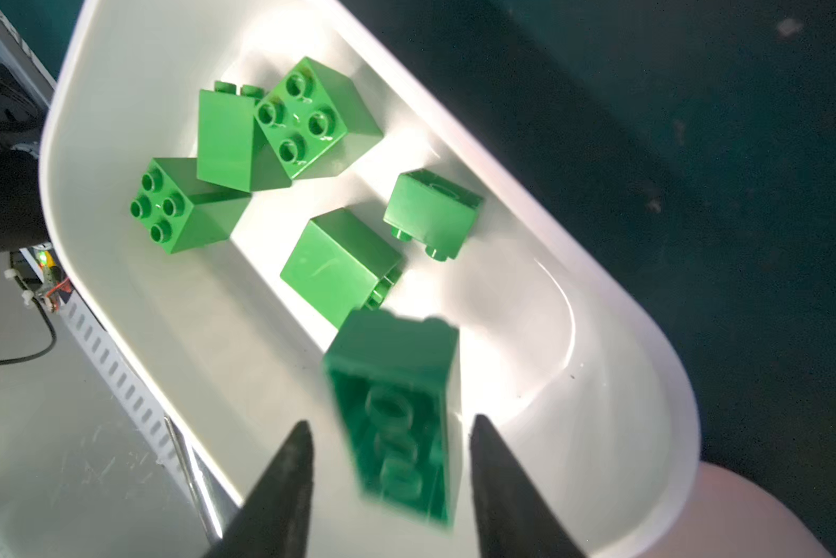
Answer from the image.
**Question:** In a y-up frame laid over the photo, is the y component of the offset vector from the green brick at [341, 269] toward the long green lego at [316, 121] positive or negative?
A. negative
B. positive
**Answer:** B

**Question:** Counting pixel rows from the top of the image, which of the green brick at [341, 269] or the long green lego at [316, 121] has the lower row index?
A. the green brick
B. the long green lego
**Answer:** B

